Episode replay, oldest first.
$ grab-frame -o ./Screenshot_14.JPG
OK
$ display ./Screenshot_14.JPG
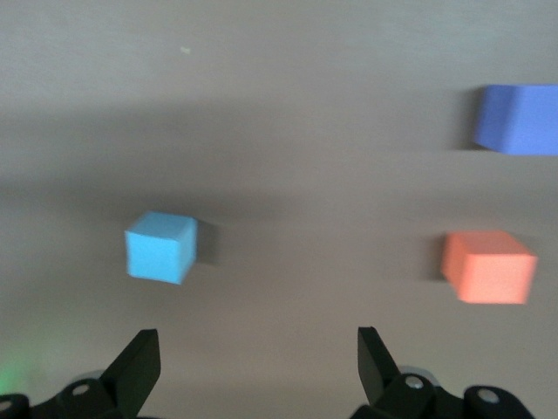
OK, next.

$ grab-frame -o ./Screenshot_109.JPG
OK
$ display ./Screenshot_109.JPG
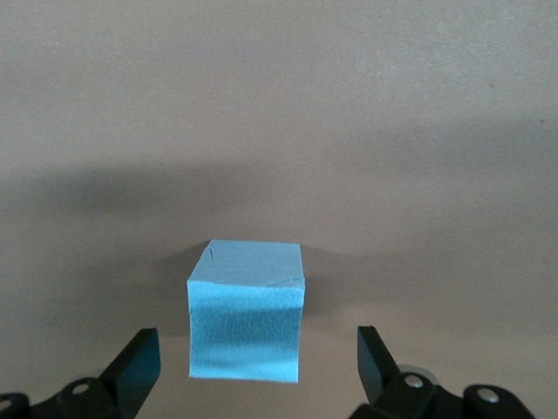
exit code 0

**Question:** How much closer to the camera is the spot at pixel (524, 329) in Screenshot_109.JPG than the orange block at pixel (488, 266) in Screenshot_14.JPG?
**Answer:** 114 mm.

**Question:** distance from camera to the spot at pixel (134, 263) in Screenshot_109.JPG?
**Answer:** Approximately 231 mm.

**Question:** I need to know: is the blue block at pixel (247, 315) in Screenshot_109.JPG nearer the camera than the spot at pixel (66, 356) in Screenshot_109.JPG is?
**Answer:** Yes.

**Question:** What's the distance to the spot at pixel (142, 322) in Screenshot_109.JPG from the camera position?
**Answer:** Approximately 242 mm.

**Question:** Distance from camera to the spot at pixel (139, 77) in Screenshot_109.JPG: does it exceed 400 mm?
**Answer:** No.

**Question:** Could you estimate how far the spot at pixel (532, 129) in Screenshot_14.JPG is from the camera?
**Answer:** Approximately 299 mm.

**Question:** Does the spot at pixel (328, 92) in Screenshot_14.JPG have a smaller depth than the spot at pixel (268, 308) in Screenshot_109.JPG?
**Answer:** No.

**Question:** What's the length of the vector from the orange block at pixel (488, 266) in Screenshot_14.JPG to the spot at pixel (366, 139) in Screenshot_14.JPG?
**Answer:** Approximately 188 mm.

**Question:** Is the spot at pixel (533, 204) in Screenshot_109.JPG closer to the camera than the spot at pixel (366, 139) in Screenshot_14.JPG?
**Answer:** Yes.

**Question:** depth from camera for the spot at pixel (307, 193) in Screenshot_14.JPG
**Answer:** Approximately 406 mm.

